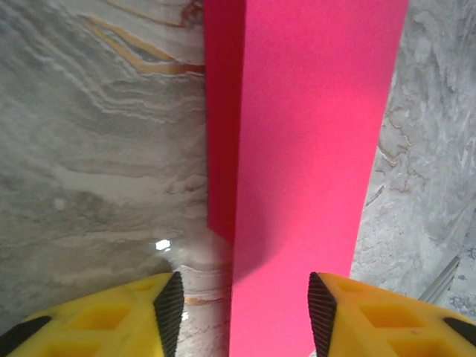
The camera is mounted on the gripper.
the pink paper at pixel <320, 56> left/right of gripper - right
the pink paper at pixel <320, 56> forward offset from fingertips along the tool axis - 2 cm
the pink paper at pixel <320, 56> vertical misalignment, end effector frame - up by 7 cm
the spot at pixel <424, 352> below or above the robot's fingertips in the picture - below
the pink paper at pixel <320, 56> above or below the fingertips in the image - above
